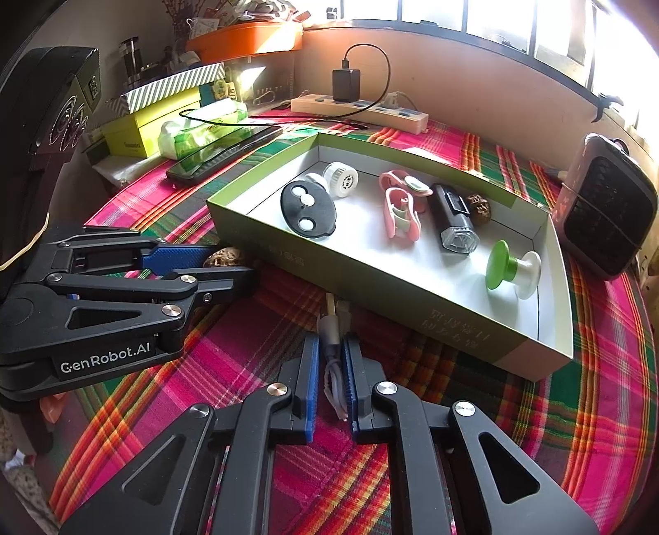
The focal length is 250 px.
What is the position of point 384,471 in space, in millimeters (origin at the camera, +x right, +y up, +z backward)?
(26, -88, -88)

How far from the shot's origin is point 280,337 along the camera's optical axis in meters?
0.13

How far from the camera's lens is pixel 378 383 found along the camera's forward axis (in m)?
0.08

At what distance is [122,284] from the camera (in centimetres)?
7.2

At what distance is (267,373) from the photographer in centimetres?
12.0

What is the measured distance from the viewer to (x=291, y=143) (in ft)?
0.98

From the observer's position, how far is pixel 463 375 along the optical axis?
115mm

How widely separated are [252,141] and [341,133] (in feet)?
0.42

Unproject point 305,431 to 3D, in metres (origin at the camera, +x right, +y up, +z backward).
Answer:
(-0.006, -0.046, -0.065)

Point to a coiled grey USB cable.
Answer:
(336, 329)

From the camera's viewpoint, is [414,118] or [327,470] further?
[414,118]

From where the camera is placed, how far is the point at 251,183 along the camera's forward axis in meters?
0.18

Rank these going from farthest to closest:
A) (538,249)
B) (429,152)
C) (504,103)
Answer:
(504,103), (429,152), (538,249)

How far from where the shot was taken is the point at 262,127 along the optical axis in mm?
319

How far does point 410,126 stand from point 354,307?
0.33 meters

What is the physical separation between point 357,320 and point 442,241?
0.10 metres

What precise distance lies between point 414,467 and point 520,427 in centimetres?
10.4

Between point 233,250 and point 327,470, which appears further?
point 233,250
